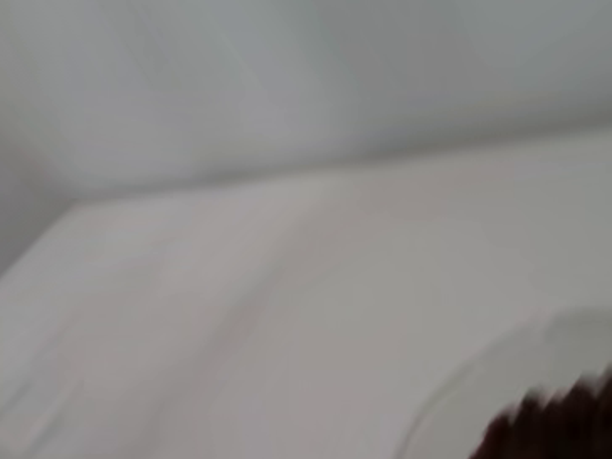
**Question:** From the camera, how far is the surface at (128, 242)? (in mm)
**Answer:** 729 millimetres

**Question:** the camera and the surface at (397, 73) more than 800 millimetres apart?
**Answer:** no

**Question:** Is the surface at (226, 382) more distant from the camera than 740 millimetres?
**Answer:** no

